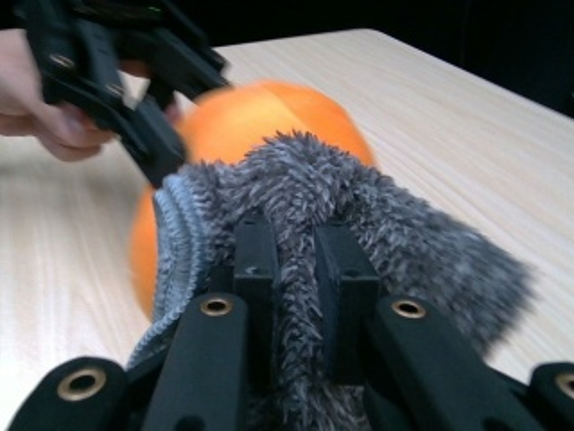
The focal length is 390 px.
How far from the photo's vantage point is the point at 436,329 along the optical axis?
65 millimetres

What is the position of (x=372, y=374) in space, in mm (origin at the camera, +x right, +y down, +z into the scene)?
(15, 28, 70)

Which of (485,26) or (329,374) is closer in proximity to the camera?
(329,374)

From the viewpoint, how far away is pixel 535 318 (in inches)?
9.83

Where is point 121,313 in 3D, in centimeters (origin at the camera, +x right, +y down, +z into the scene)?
(-9.7, 5.7, 22.0)

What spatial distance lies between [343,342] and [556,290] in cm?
25.5

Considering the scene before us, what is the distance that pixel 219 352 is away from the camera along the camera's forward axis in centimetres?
5.7

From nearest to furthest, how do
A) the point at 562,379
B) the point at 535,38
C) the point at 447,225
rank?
the point at 562,379 < the point at 447,225 < the point at 535,38

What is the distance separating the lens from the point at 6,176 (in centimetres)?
30.1

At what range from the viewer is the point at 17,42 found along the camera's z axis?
20.9 centimetres

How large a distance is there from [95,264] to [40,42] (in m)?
0.143

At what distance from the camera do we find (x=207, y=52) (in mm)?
217

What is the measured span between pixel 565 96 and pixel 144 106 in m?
1.591

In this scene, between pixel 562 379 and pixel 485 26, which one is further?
pixel 485 26

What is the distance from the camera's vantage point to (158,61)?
20.7 centimetres

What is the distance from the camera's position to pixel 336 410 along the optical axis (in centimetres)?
8.0

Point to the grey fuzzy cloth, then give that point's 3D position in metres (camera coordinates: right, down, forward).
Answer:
(338,196), at (0.014, -0.005, 0.109)

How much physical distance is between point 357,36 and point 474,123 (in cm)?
29.2
